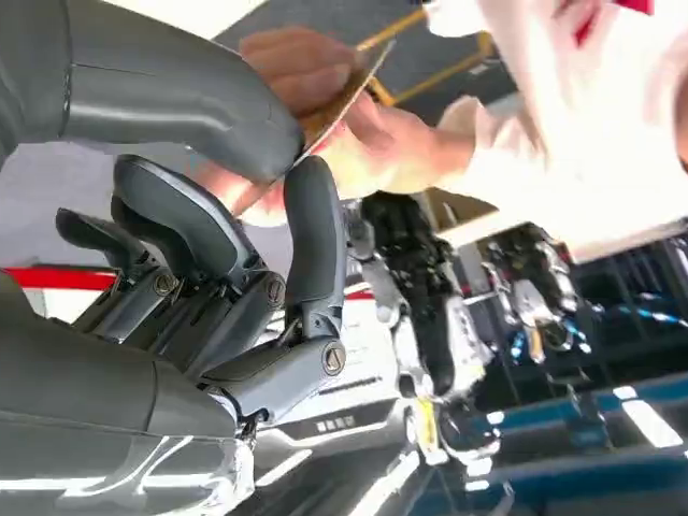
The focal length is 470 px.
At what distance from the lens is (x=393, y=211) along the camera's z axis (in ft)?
6.639

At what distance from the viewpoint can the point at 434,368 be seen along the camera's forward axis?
1820 mm

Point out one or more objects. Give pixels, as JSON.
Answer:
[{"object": "thin golden card", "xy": [342, 101]}]

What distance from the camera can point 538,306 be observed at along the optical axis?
12.475ft

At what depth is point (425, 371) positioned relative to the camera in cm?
175.7

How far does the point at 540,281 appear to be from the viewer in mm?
3854

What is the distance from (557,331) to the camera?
4.018m

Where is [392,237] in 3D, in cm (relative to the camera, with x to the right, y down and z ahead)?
(19.7, -8.7, 197.2)

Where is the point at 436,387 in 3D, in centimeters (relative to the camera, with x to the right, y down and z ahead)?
(34.7, 49.3, 179.9)

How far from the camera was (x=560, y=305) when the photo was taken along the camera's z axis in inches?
147.77

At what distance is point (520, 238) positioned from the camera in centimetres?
403.7
